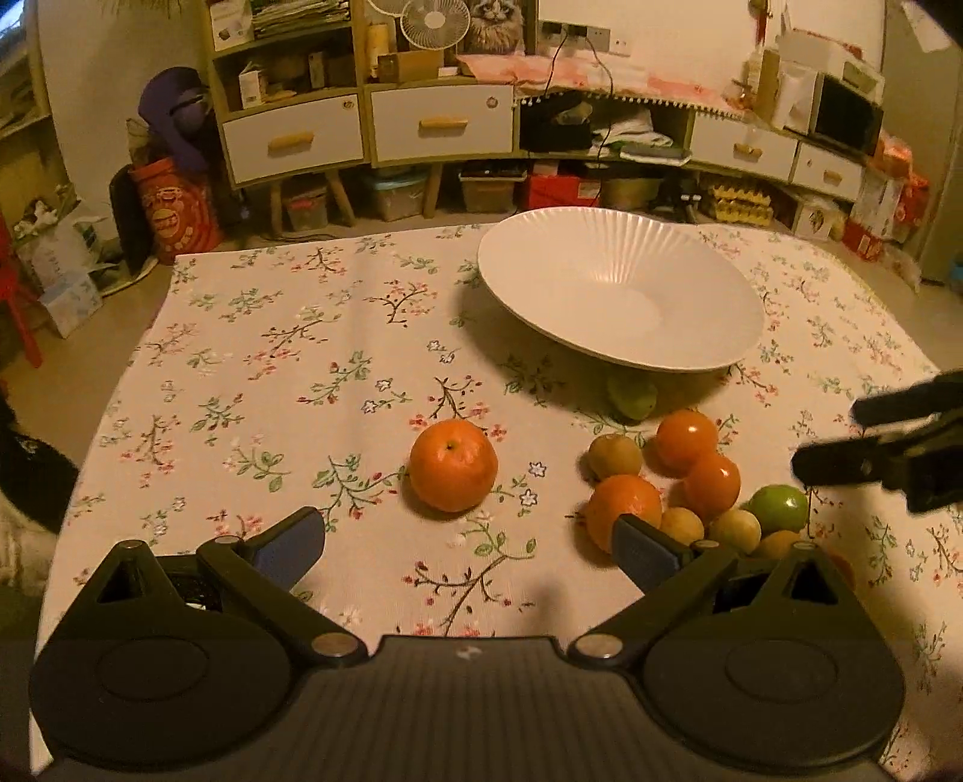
width of the orange seen at x=452, y=462?
(A) 21 millimetres
(B) 41 millimetres
(C) 5 millimetres
(D) 10 millimetres
=> B
Please compare the orange seen at x=452, y=462 and the white fluted plate seen at x=626, y=289 and say which is nearer to the camera.
(A) the white fluted plate
(B) the orange
=> B
What's the camera's distance to the yellow-brown round fruit seen at x=613, y=455?
(A) 212 millimetres
(B) 78 millimetres
(C) 128 millimetres
(D) 47 millimetres
=> A
